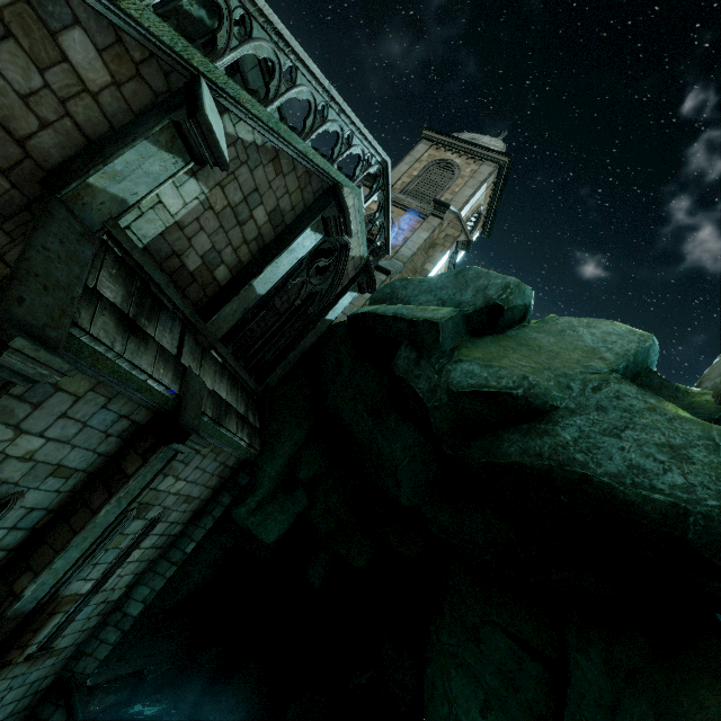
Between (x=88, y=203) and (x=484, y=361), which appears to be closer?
(x=88, y=203)

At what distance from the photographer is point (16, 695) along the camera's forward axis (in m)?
7.05

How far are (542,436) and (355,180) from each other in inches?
284

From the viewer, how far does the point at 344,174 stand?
8750 mm

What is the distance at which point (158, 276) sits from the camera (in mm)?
5570

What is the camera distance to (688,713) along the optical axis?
4094 mm

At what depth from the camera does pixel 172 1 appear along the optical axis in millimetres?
6191

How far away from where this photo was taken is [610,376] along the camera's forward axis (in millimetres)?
5914

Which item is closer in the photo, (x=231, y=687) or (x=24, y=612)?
(x=24, y=612)

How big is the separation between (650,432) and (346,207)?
684cm

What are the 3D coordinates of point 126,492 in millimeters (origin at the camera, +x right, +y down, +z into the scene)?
(-3782, 2141, 5832)

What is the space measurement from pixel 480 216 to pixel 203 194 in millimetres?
19785

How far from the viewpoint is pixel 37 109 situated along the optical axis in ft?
12.8

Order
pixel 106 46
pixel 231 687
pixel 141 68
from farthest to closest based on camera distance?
pixel 231 687
pixel 141 68
pixel 106 46

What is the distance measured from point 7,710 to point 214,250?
32.1 feet

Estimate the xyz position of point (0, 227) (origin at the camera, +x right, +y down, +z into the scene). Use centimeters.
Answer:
(-396, -147, 397)

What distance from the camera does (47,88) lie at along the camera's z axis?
388 centimetres

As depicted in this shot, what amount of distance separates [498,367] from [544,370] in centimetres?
76

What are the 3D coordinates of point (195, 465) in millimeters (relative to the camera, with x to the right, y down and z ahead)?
(-3688, 2353, 8055)

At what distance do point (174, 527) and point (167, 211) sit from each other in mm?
7190

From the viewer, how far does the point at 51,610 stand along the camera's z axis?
6633mm

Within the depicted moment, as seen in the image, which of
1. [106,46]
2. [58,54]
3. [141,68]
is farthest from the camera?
[141,68]

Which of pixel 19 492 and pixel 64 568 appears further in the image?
pixel 64 568
